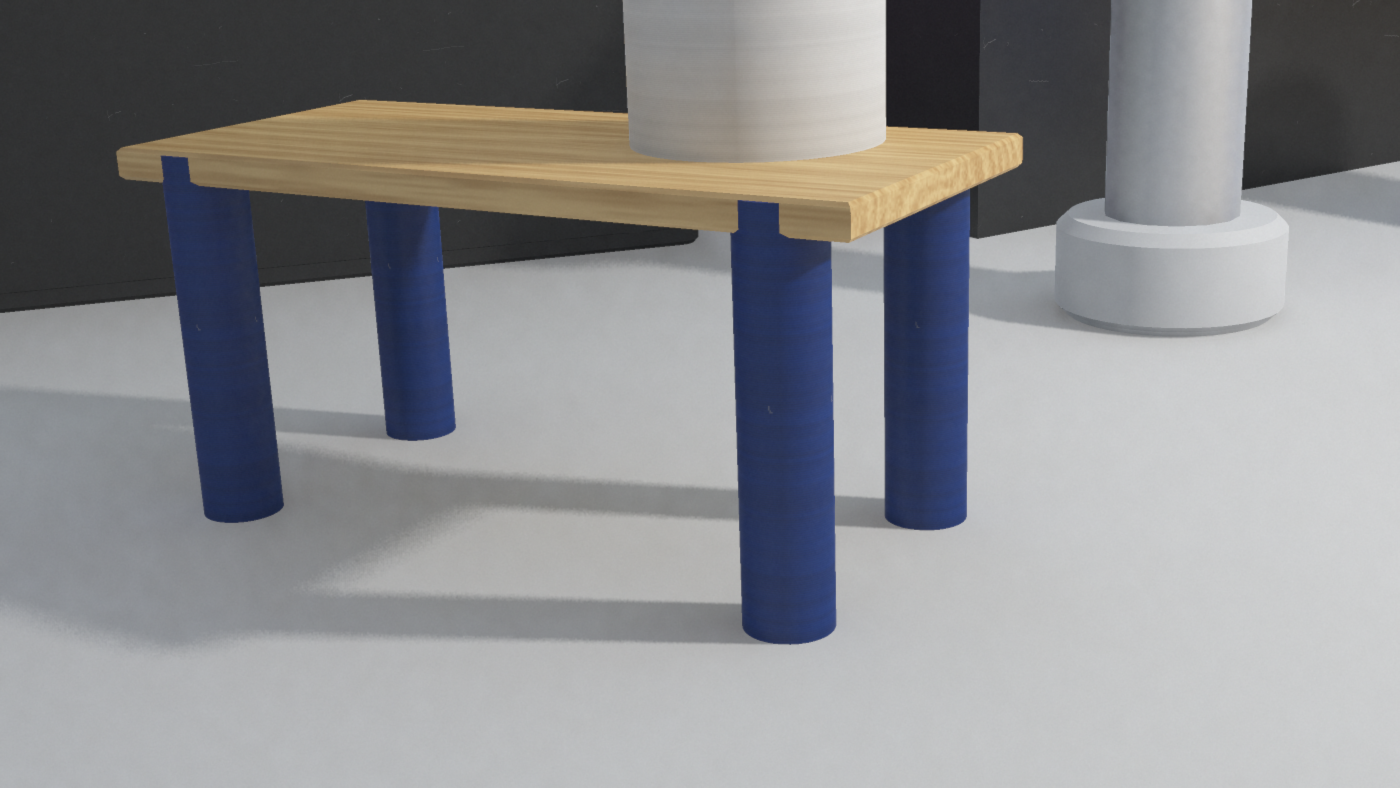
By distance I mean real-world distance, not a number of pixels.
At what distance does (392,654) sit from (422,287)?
0.153 metres

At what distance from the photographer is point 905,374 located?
16.60 inches

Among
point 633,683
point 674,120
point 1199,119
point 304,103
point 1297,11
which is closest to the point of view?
point 633,683

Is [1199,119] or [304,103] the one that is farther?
[304,103]

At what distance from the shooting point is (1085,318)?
23.78 inches

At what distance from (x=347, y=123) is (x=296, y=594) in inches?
5.16

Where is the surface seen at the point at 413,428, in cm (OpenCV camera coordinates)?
(-8.3, 1.0, 51.1)

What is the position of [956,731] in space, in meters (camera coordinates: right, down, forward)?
(0.049, 0.064, 0.333)

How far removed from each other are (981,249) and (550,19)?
0.199 metres

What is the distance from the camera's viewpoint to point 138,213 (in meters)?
0.678

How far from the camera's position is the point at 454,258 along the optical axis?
0.726m

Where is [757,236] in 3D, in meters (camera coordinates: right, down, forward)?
(0.011, -0.031, 0.348)

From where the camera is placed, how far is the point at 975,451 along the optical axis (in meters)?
0.486

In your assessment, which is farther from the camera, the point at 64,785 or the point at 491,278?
the point at 491,278

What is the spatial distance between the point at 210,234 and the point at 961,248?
0.182m

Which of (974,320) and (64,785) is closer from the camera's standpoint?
(64,785)

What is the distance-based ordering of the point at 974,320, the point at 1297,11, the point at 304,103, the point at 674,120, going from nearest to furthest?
the point at 674,120 → the point at 974,320 → the point at 304,103 → the point at 1297,11

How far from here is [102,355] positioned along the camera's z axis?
0.615 meters

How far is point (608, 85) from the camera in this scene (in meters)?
0.712

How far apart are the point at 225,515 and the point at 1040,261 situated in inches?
14.52

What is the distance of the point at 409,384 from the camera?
0.507 meters

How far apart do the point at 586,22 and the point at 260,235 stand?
154 millimetres

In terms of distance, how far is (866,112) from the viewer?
393 mm
